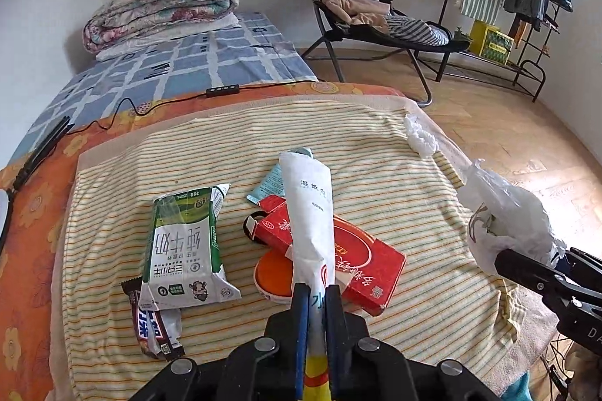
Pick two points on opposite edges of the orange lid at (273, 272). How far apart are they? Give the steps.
Physical size ≈ 4.5 cm
Edges: (272, 300), (274, 249)
Apparent size = √((274 − 272)² + (300 − 249)²) = 51 px
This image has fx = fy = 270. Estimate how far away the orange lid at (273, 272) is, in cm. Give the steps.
Depth = focal length × physical size ÷ apparent size = 270 × 4.5 ÷ 51 = 23.8 cm
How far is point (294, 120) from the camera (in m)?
0.388
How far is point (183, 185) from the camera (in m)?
0.298
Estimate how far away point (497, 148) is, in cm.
104.2
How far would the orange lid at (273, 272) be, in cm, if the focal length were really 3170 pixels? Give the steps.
Depth = focal length × physical size ÷ apparent size = 3170 × 4.5 ÷ 51 = 279.7 cm
